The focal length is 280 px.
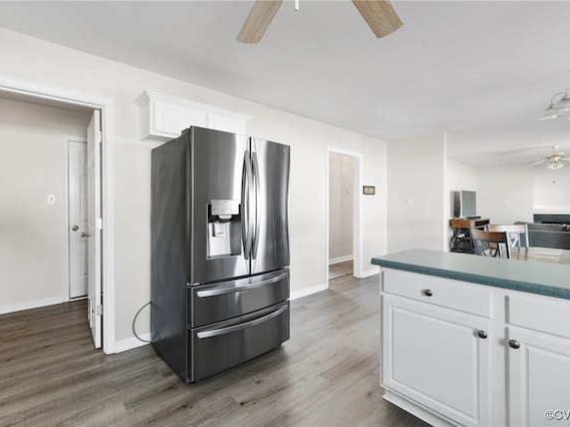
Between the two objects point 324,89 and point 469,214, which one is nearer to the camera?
point 324,89

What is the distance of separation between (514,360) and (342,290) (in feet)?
9.89

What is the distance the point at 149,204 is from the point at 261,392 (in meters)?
1.82

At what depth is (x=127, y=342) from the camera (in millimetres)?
2470

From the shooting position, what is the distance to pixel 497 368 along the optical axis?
1274 mm

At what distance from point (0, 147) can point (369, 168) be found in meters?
5.06

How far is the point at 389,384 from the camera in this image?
169 centimetres

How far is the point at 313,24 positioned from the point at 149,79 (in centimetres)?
160

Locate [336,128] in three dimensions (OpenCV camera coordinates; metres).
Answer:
(0.80, -1.31, 4.39)

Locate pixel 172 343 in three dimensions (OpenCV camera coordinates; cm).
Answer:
(-84, 97, 213)

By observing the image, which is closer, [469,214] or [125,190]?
[125,190]

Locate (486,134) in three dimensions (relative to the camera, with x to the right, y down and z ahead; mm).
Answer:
(3513, -1373, 4927)

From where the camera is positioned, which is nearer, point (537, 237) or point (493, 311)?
point (493, 311)

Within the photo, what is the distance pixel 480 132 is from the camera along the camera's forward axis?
4.78 meters

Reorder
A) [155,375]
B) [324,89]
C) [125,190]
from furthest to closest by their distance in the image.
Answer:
[324,89] → [125,190] → [155,375]

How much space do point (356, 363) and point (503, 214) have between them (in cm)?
892

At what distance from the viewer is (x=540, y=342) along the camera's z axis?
3.78 ft

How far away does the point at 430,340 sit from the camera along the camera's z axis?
4.88 feet

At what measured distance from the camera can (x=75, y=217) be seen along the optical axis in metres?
3.76

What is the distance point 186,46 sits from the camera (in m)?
2.19

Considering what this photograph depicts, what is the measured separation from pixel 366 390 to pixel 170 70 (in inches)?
119

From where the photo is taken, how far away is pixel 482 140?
5383 millimetres

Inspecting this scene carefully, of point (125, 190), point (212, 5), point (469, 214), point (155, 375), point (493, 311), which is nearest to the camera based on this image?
point (493, 311)
